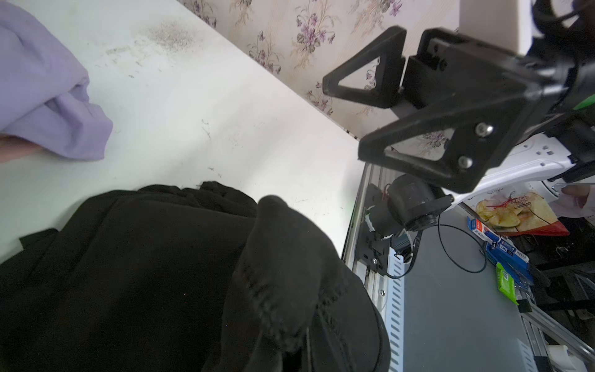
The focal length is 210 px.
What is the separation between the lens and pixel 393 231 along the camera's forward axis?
0.41 metres

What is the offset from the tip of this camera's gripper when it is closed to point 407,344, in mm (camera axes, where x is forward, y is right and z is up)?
(257, 192, -203)

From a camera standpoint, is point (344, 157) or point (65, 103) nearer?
point (65, 103)

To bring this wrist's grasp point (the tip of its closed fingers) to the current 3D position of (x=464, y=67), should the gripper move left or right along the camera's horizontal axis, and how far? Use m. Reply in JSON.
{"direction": "right", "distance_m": 0.109}

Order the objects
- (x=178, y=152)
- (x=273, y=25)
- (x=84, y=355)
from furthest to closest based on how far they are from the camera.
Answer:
(x=273, y=25)
(x=178, y=152)
(x=84, y=355)

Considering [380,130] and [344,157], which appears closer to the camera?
[380,130]

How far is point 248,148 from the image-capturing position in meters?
0.41

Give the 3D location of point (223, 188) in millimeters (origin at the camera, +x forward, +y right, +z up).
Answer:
(337, -113, -7)

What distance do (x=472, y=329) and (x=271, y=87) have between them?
2.252 ft

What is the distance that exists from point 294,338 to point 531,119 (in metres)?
0.15

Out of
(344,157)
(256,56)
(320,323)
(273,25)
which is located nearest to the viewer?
(320,323)

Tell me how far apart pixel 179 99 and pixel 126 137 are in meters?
0.12

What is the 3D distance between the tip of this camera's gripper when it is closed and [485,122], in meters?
0.13

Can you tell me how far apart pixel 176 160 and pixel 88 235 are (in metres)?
0.15

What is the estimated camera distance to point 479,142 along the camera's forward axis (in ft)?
0.39

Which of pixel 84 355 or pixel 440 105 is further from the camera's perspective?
pixel 84 355

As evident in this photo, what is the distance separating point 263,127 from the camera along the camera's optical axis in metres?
0.46

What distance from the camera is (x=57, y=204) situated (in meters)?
0.24

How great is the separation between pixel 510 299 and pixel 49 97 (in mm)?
968

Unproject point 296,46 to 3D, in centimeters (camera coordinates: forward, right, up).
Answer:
(60.2, 0.9, 37.0)

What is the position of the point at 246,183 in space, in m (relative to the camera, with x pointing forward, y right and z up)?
(0.372, -0.084, 0.000)

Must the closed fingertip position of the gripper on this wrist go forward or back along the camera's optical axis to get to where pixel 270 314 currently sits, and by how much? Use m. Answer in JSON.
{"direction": "back", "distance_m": 0.030}

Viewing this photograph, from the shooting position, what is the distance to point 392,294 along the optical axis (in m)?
0.39

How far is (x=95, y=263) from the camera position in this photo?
0.668 feet

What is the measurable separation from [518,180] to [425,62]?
11.29 inches

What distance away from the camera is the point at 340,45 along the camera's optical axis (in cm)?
56.1

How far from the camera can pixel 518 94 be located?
0.320 ft
